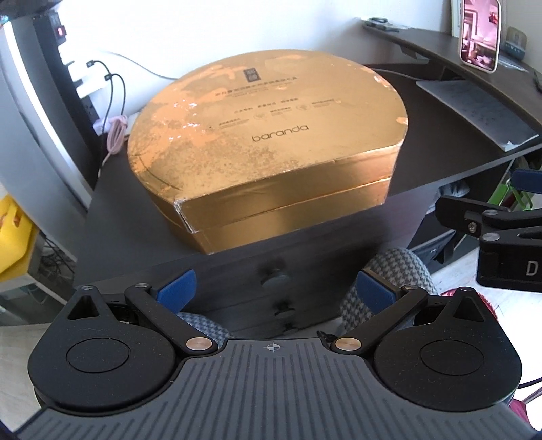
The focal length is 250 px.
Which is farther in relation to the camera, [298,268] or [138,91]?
[138,91]

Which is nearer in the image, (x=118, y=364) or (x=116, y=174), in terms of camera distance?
(x=118, y=364)

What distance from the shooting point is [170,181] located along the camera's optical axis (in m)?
0.226

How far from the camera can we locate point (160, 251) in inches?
11.44

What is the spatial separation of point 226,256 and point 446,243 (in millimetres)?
727

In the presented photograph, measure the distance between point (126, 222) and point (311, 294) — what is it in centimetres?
36.2

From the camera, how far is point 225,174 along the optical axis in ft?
0.732

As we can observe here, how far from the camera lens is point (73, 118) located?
0.398 meters

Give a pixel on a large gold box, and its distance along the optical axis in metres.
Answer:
(264, 135), 0.249 metres

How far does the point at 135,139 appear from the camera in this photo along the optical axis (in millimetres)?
276

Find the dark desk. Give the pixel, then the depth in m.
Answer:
[115, 202], 0.360 m

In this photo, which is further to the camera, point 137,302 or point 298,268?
point 298,268

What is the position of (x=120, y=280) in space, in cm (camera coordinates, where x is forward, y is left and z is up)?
(27.7, 20.6, -8.7)

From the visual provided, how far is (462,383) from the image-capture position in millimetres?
37

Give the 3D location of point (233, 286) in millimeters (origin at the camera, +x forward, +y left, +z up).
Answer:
(363, 65, -109)

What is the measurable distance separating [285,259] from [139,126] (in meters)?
0.274

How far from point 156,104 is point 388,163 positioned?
0.323m

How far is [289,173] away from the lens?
0.725ft

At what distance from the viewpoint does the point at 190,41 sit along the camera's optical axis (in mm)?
469
